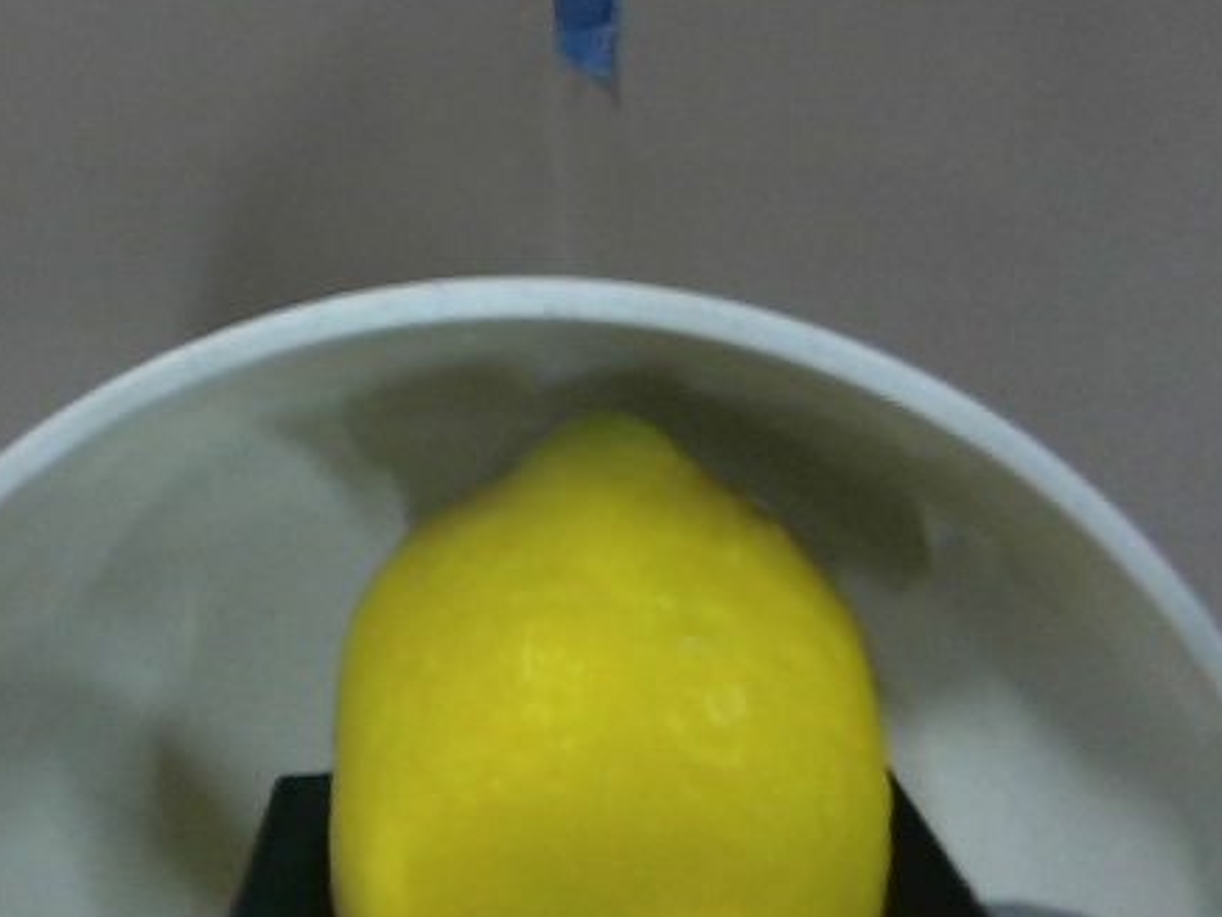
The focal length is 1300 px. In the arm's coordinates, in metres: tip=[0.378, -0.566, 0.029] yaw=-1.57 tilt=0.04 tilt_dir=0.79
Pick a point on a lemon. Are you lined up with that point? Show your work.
Lemon: at (603, 730)
Going straight down, the gripper lands at: (578, 836)
Offset right in the image ~ 0.002 m
Offset up in the image ~ 0.023 m
Image right, in the arm's axes = (cos(yaw), sin(yaw)) = (cos(-1.57), sin(-1.57)) = (0.001, -1.000)
Image up, in the arm's axes = (-sin(yaw), cos(yaw)) = (1.000, 0.001)
Move = offset right * image right + offset up * image up = 0.002 * (0.001, -1.000) + 0.023 * (1.000, 0.001) = (0.023, -0.002) m
Goal = tip + move = (0.378, -0.566) + (0.023, -0.002) = (0.401, -0.568) m
Distance to move = sqrt(0.023**2 + (-0.002)**2) = 0.023 m
Lined up (within 0.02 m)? 0.023 >= 0.02, so no
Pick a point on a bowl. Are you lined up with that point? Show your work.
Bowl: at (4, 534)
Going straight down, the gripper lands at: (578, 836)
Offset right in the image ~ -0.056 m
Offset up in the image ~ 0.045 m
Image right, in the arm's axes = (cos(yaw), sin(yaw)) = (cos(-1.57), sin(-1.57)) = (0.001, -1.000)
Image up, in the arm's axes = (-sin(yaw), cos(yaw)) = (1.000, 0.001)
Move = offset right * image right + offset up * image up = -0.056 * (0.001, -1.000) + 0.045 * (1.000, 0.001) = (0.045, 0.056) m
Goal = tip + move = (0.378, -0.566) + (0.045, 0.056) = (0.423, -0.510) m
Distance to move = sqrt(0.045**2 + 0.056**2) = 0.072 m
Lined up (within 0.02 m)? 0.072 >= 0.02, so no
